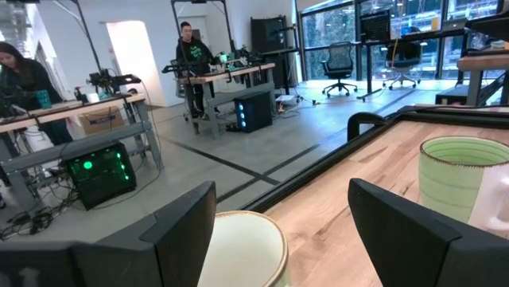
Robot gripper question: is the green mug seen at 457,179 more than 60 cm from the fingertips in a straight line? Return JSON. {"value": false}
Taking the cream mug seen at 242,249 as the reference, is the green mug seen at 457,179 closer or farther from the camera's point of view? Return JSON. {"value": "farther"}
Is the cream mug seen at 242,249 to the right of the fingers? Return JSON. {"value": false}
Looking at the frame, which way is the green mug seen at 457,179 from the cream mug seen at 242,249, up or down? Return JSON. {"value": "up"}
